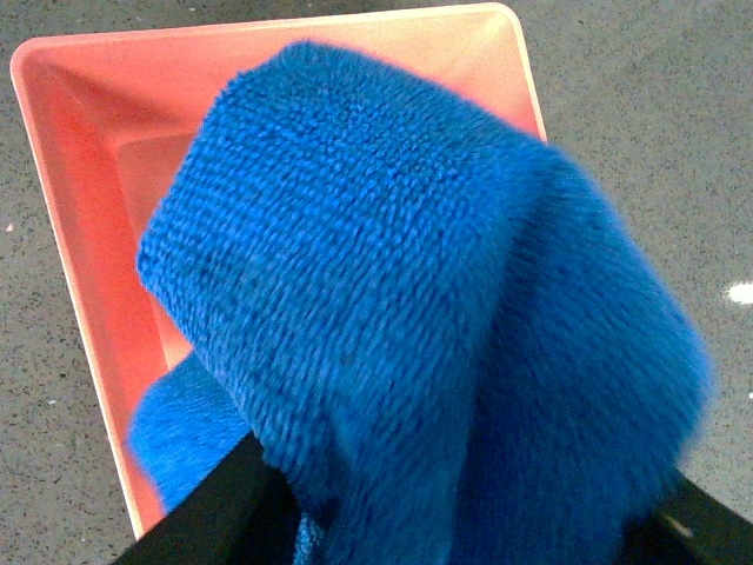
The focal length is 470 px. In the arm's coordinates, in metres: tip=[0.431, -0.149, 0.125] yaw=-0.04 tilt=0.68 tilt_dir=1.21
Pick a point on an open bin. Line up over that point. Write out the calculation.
Open bin: pixel (82, 212)
Going straight down, the gripper lands at: (413, 393)
Offset right in the picture ≈ -0.116 m
Offset up in the picture ≈ 0.071 m
Picture right, in the arm's axes = (cos(yaw), sin(yaw)) = (cos(-0.04), sin(-0.04)) = (0.999, -0.040)
Picture up, in the arm's axes = (-sin(yaw), cos(yaw)) = (0.040, 0.999)
Move = offset right × picture right + offset up × picture up = -0.116 × (0.999, -0.040) + 0.071 × (0.040, 0.999) = (-0.113, 0.076) m
New position = tip + move = (0.431, -0.149) + (-0.113, 0.076) = (0.318, -0.073) m
Length of the move = √((-0.113)² + 0.076²) = 0.136 m
Lined up already (within 0.02 m)? 0.136 ≥ 0.02, so no
